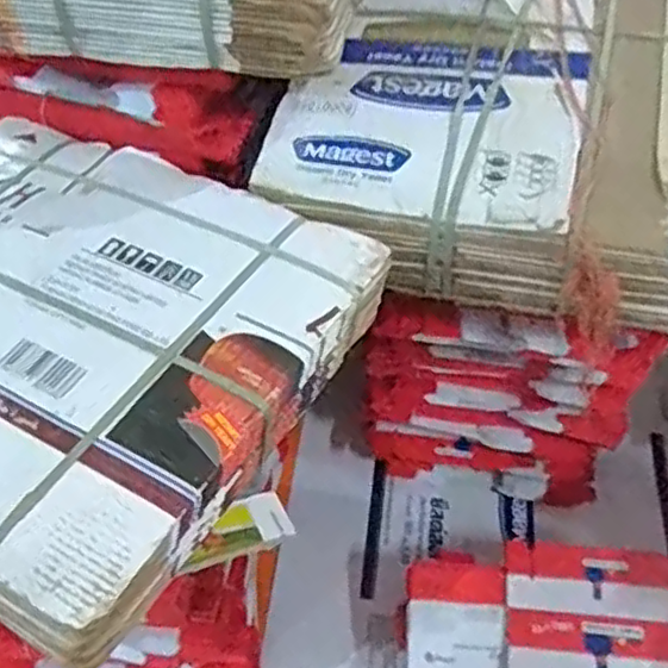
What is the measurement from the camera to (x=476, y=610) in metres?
0.972

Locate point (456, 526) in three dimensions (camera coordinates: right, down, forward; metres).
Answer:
(0.179, 0.290, 1.166)

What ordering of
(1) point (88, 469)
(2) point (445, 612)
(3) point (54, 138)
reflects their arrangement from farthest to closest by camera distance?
(2) point (445, 612) > (3) point (54, 138) > (1) point (88, 469)

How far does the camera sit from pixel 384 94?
85.9 cm

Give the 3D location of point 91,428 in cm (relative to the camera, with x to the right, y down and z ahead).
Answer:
(-18.9, 7.4, 59.0)

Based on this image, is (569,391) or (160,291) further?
(569,391)

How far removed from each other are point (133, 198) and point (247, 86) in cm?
20.4

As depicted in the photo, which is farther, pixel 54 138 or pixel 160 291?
pixel 54 138

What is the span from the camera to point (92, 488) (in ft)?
1.817

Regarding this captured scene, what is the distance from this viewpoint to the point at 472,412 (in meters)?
1.113

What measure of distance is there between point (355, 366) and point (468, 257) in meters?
0.557

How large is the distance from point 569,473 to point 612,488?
20.0cm

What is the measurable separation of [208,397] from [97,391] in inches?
3.63

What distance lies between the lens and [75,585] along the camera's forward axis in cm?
50.3

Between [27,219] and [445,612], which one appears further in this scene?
[445,612]

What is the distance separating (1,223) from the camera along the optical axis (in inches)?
29.55

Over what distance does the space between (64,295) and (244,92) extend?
0.344 m

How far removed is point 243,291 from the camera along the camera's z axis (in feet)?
2.256

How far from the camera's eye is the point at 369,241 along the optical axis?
750mm

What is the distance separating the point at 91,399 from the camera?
2.006ft

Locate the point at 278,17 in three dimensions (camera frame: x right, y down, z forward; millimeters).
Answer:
(-55, -292, 754)

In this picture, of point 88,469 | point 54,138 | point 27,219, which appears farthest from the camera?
point 54,138

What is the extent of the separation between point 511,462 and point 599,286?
44.8 cm
